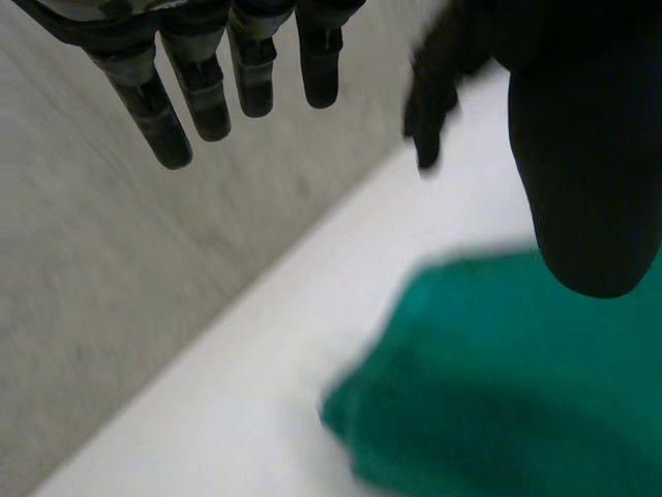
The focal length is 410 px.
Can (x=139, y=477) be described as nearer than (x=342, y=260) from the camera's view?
Yes

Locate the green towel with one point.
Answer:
[517, 384]

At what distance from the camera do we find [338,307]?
1.401 ft

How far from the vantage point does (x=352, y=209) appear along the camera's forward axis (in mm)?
676

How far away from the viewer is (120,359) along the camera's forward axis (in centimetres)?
57.6

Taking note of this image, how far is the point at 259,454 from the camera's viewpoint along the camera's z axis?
0.321 metres

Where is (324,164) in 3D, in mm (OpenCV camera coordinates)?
(-14, -158, 729)

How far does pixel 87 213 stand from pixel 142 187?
8.0 cm

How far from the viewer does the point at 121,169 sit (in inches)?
22.43

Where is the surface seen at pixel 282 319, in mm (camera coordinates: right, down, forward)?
(-59, 81, 489)

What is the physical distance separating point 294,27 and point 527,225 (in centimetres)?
54.9

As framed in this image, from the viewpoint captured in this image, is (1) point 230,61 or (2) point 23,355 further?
(1) point 230,61

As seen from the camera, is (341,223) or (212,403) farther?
(341,223)

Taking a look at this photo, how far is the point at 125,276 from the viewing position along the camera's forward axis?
57.7 centimetres

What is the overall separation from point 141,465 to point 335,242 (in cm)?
35.4

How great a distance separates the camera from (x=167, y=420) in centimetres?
46.1

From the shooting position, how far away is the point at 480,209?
410mm

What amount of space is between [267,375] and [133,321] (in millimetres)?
285
